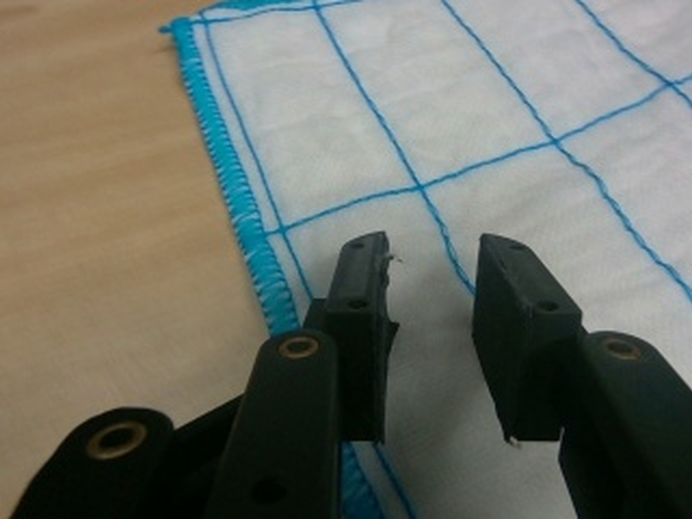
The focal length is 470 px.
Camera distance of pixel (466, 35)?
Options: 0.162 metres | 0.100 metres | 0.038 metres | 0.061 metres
0.162 metres
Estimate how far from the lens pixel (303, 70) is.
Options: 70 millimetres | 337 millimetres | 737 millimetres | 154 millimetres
154 millimetres
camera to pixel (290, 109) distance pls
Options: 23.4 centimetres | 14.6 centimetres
14.6 centimetres
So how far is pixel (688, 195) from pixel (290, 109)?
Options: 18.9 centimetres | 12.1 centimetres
12.1 centimetres
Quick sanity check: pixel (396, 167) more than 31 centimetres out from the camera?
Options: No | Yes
No
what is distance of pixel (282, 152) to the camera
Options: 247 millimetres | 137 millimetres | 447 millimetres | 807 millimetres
137 millimetres
